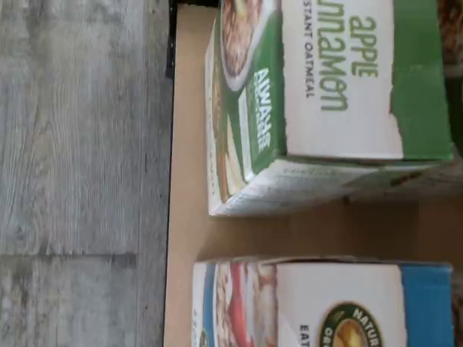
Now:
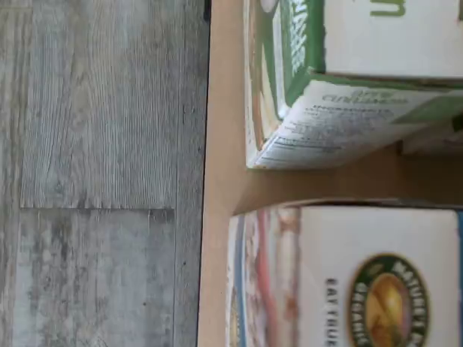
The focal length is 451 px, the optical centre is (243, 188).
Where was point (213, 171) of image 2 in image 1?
[177, 219]
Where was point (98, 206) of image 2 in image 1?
[60, 252]
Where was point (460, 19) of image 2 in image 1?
[390, 112]
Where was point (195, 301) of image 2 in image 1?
[156, 345]
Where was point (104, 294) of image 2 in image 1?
[64, 340]
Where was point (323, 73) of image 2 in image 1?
[285, 154]
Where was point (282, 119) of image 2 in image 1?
[247, 182]
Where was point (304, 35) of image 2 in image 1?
[269, 123]
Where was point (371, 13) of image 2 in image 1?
[321, 108]
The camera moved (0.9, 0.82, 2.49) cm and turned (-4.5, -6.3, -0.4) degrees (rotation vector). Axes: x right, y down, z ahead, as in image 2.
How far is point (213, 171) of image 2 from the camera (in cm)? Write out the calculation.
Match in image 1: (177, 219)
Lens distortion: small
With the camera's turn undone = (177, 219) rotated by (4.5, 6.3, 0.4) degrees = (227, 183)
Parallax in x = 227 - 213 = 14 px
Pixels from centre = 227 - 243 = -16 px
Depth = (focal length × move right - pixels from centre × move ahead) / parallax = (451 × 0.9 - (-16) × 2.49) / 14 = (405.9 - (-39.84)) / 14 = 445.74 / 14 = 31.8 cm
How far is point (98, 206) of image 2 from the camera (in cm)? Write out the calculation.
Match in image 1: (60, 252)
Lens distortion: small
With the camera's turn undone = (60, 252) rotated by (4.5, 6.3, 0.4) degrees = (116, 213)
Parallax in x = 116 - 98 = 18 px
Pixels from centre = 116 - 243 = -127 px
Depth = (focal length × move right - pixels from centre × move ahead) / parallax = (451 × 0.9 - (-127) × 2.49) / 18 = (405.9 - (-316.23)) / 18 = 722.13 / 18 = 40.1 cm
